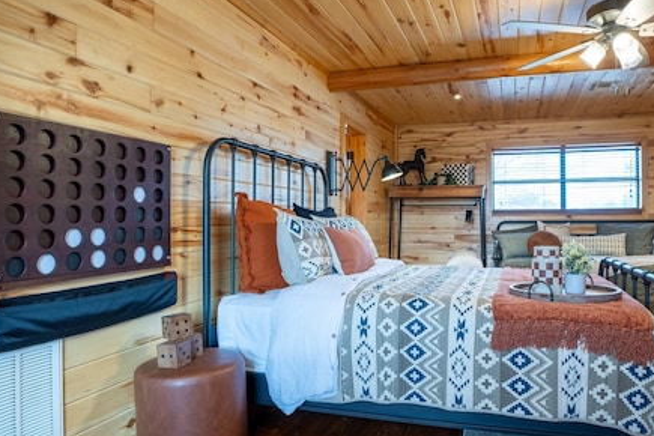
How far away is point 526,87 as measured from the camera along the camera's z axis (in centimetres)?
391

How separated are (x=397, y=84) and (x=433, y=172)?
2.23 metres

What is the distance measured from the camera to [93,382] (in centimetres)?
181

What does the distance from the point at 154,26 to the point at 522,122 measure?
4.53 m

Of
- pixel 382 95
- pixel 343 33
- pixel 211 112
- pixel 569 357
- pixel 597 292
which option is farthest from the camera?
pixel 382 95

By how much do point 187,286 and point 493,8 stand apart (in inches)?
92.7

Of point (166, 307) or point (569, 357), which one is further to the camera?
point (166, 307)

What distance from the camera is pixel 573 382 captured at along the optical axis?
1.53m

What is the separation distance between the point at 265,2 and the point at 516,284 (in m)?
2.13

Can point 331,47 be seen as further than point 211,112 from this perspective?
Yes

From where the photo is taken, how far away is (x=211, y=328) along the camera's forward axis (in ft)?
7.40

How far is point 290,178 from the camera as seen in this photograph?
10.7 feet

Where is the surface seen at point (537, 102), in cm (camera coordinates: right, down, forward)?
(229, -125, 441)

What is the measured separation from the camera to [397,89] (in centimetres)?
413

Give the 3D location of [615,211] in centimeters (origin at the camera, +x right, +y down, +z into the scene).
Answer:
(353, -8, 486)

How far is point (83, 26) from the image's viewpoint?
1.78 m

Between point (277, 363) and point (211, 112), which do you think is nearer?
point (277, 363)

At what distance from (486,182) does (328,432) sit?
4090mm

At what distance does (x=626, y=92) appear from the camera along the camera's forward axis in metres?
3.94

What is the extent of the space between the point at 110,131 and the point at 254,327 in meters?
1.06

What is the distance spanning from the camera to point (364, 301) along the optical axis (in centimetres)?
191

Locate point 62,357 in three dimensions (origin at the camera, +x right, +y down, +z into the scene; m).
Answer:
(-0.95, 0.50, 1.69)

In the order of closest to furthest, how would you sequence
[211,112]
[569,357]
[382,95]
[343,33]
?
1. [569,357]
2. [211,112]
3. [343,33]
4. [382,95]
